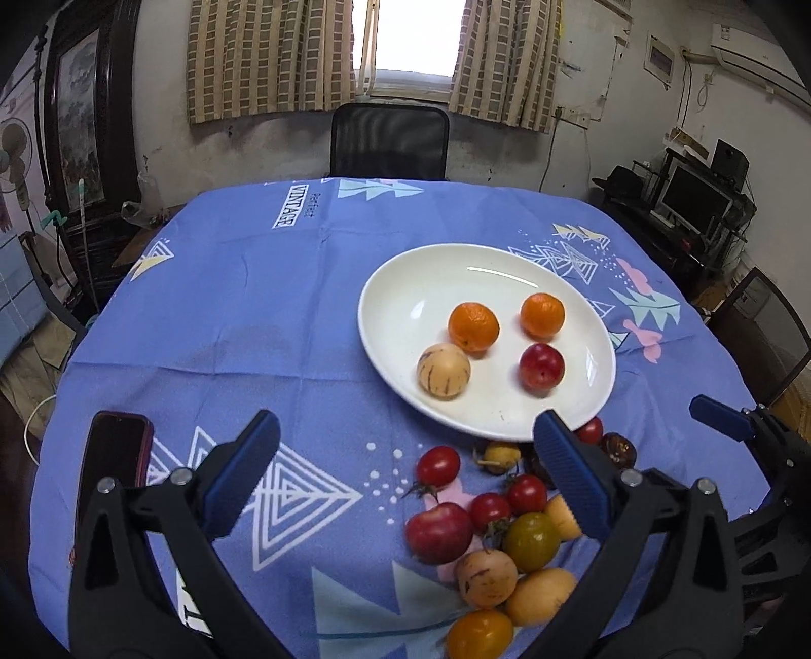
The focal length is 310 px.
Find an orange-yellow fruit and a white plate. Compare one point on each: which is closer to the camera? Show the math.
Orange-yellow fruit: at (474, 328), depth ~ 25.8 cm
White plate: at (409, 298), depth ~ 32.5 cm
Comparison: 25.8 < 32.5
Answer: orange-yellow fruit
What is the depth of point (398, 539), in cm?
16.6
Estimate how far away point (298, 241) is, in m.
0.396
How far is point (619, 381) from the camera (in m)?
0.273
